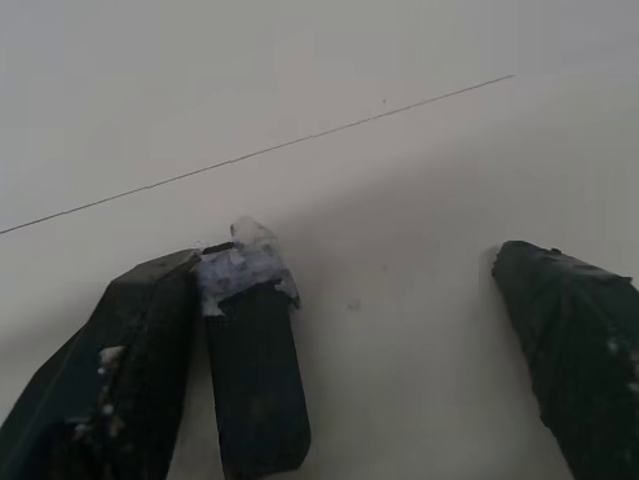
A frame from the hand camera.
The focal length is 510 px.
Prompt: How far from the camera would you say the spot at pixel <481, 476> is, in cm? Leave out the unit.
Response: 9.1

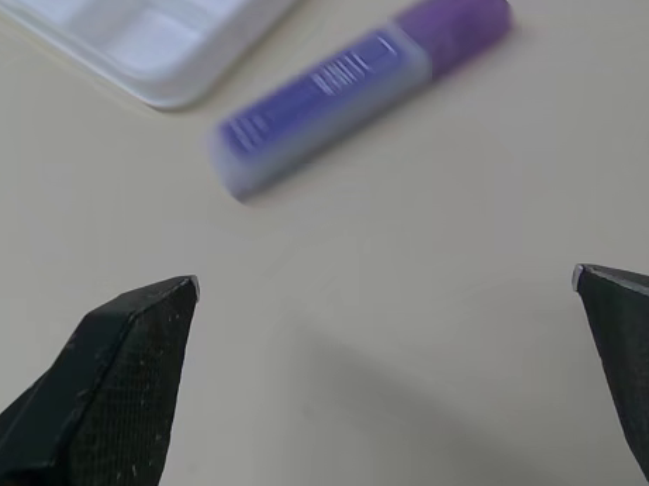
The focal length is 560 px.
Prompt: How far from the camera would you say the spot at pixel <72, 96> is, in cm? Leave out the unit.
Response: 22.2

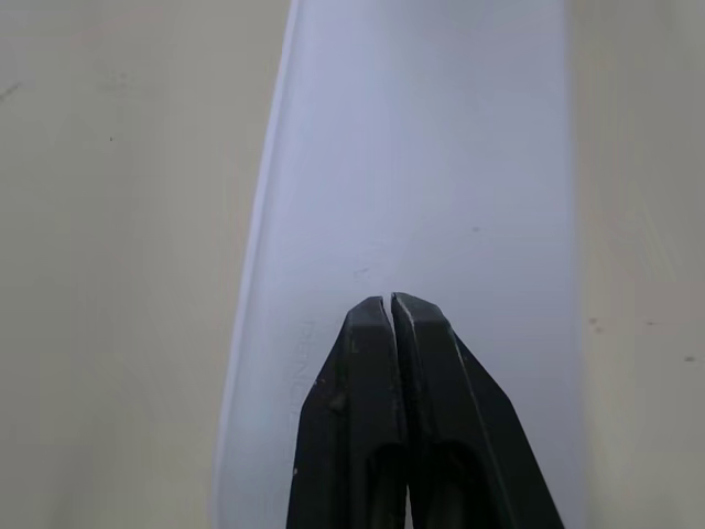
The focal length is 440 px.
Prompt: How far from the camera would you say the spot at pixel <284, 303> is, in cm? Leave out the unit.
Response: 10.6

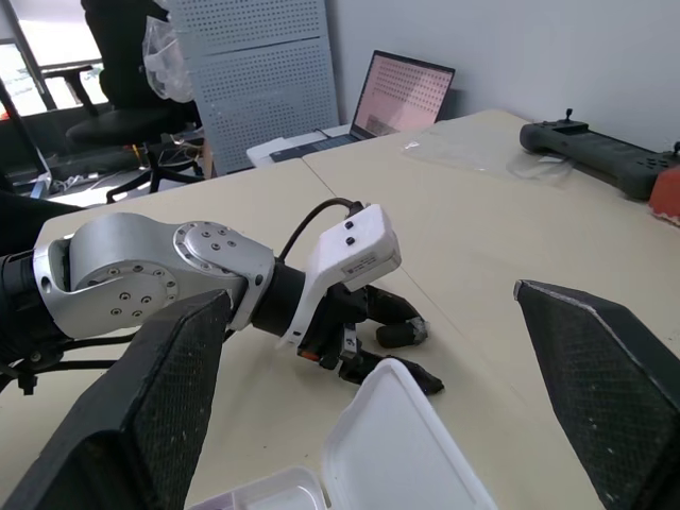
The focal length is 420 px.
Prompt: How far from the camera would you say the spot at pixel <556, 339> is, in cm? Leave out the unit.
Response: 8.5

